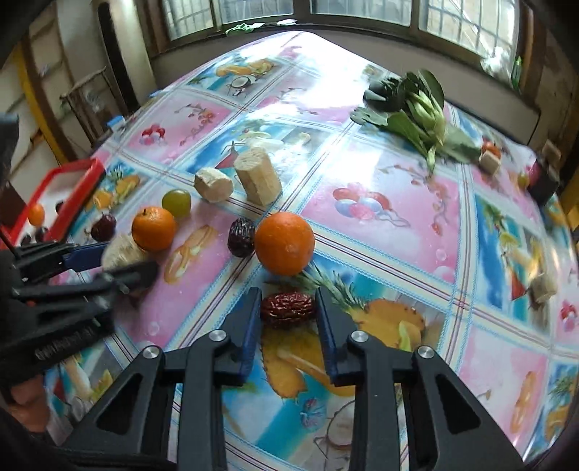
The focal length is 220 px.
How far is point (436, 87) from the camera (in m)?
0.248
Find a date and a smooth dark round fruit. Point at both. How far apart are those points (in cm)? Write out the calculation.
Date: at (282, 309), depth ≈ 11.0 cm
Smooth dark round fruit: at (103, 229), depth ≈ 15.8 cm
Offset in the image plane ≈ 17.6 cm
Depth offset = 15.8 − 11.0 = 4.8 cm
Distance = √(offset in the image plane² + depth offset²) = √(17.6² + 4.8²) = 18.2 cm
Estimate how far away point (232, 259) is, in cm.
14.7
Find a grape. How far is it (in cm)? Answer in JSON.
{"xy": [176, 201], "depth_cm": 16.2}
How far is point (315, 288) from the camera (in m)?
0.132
